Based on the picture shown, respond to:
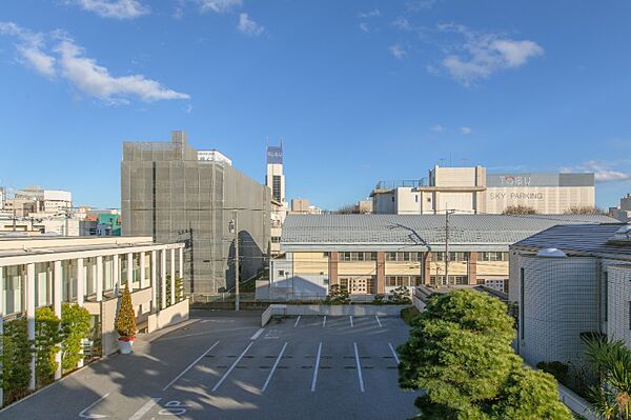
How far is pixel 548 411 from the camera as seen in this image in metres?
6.84

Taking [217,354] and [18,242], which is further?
[217,354]

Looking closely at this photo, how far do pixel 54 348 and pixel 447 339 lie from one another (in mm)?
14145

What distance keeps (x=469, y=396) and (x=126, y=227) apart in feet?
117

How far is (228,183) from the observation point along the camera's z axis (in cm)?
4034

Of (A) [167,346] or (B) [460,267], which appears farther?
(B) [460,267]

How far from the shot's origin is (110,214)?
249 feet

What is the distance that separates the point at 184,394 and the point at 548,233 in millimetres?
17046

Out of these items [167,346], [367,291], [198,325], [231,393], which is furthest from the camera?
[367,291]

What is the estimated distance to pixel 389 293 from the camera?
117ft

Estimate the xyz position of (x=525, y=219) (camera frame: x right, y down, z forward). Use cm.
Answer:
(1966, 89, 4106)

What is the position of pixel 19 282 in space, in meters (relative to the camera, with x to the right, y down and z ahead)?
(-10.57, 2.59, 15.65)

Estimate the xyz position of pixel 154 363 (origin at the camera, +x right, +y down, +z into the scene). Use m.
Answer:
(-6.72, 6.39, 18.25)

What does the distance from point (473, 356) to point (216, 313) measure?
26596 mm

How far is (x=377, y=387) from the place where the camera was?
14930 mm

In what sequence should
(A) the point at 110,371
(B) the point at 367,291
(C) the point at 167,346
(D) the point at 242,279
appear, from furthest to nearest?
(D) the point at 242,279
(B) the point at 367,291
(C) the point at 167,346
(A) the point at 110,371

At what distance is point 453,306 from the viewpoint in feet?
33.0

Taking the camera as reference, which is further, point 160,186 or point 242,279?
point 242,279

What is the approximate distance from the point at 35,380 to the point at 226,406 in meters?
7.12

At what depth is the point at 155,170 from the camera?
124ft

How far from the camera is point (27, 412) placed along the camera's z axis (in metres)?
13.0

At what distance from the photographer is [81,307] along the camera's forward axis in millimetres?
17859

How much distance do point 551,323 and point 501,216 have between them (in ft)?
102
